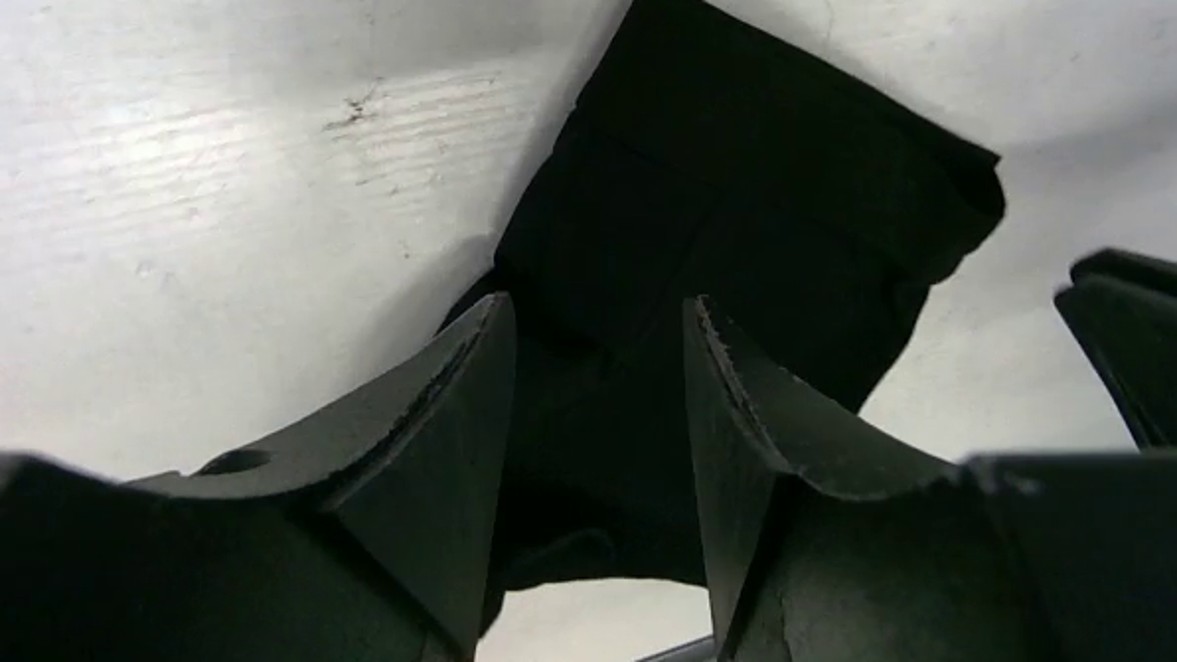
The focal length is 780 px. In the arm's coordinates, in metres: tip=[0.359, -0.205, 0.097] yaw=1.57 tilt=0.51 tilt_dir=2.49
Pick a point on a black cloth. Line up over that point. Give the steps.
Black cloth: pixel (721, 166)
Going straight down, the gripper lands at: (516, 145)
Error right in the picture ≈ 0.062 m
Error up in the picture ≈ -0.012 m
Picture right, in the arm's axes = (cos(yaw), sin(yaw)) = (cos(1.57), sin(1.57)) = (0.001, 1.000)
Picture up, in the arm's axes = (-sin(yaw), cos(yaw)) = (-1.000, 0.001)
Move = error right * picture right + error up * picture up = 0.062 * (0.001, 1.000) + (-0.012) * (-1.000, 0.001) = (0.012, 0.062) m
Goal = tip + move = (0.359, -0.205) + (0.012, 0.062) = (0.371, -0.143) m
Length of the move = sqrt(0.012^2 + 0.062^2) = 0.063 m
Already lined up (within 0.02 m)? 0.063 >= 0.02, so no
